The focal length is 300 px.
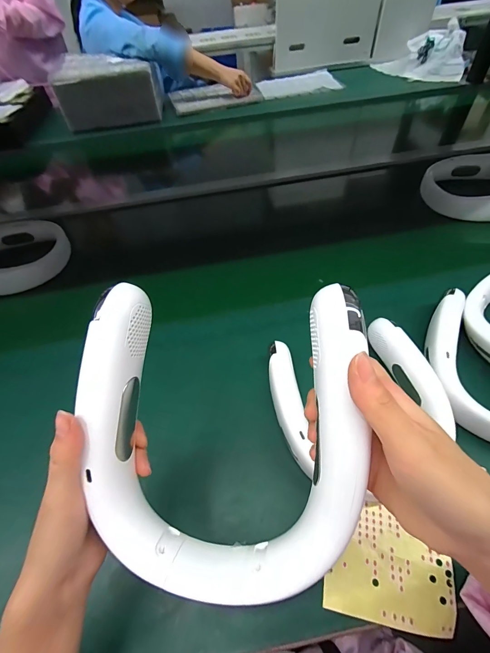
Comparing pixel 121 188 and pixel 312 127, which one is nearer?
pixel 312 127

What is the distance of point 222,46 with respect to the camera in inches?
54.24

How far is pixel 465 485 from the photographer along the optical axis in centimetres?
14.2

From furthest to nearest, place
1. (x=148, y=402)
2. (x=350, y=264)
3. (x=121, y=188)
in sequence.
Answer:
(x=121, y=188), (x=350, y=264), (x=148, y=402)

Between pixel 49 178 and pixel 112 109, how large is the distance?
59.7cm

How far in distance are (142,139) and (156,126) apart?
0.267 ft

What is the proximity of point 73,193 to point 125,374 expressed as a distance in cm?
173.7

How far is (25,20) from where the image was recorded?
1118mm

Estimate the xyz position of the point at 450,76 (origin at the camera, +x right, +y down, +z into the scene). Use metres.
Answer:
(0.774, -0.941, 1.138)

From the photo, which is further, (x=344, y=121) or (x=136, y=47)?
(x=344, y=121)

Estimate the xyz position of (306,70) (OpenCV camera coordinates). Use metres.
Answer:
(0.265, -1.104, 1.301)

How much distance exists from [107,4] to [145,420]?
1577 millimetres

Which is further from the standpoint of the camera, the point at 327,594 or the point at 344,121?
the point at 344,121

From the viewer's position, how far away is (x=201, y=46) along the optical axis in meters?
1.373

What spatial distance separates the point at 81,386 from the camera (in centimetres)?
20.8

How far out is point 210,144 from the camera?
133.2 centimetres

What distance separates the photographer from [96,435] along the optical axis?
8.02 inches

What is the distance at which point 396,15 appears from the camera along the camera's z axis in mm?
1209

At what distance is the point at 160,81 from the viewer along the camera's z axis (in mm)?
1464

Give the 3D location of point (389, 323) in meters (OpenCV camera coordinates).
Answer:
(0.191, -0.004, 0.401)

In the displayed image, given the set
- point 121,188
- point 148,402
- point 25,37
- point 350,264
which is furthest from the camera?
point 121,188

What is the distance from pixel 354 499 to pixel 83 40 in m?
1.760

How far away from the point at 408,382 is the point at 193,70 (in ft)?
5.047
